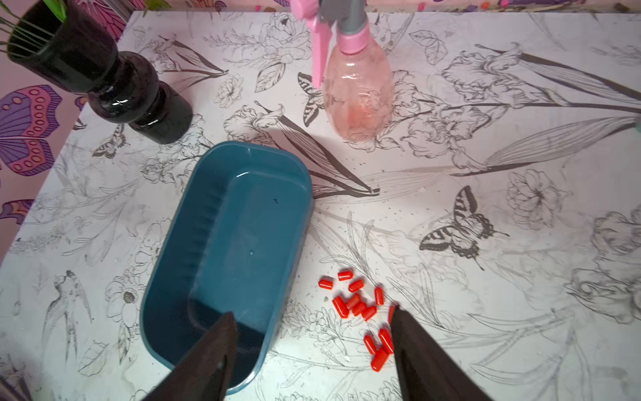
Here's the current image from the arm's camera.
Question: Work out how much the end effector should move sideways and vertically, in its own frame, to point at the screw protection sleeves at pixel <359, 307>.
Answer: 5.0 centimetres to the right and 13.5 centimetres down

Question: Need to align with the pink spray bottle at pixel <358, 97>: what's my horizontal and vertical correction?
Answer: 4.5 centimetres to the right and 6.8 centimetres up

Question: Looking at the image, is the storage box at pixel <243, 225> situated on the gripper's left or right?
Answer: Left

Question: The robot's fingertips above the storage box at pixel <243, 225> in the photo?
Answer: No

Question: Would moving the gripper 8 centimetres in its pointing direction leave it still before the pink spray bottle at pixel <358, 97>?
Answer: Yes

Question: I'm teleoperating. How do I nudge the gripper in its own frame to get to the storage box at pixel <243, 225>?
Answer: 10.7 centimetres to the left, 9.4 centimetres down and 21.4 centimetres forward

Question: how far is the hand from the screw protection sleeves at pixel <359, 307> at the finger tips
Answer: ~18.5 centimetres

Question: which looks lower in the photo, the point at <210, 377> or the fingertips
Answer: The point at <210, 377>

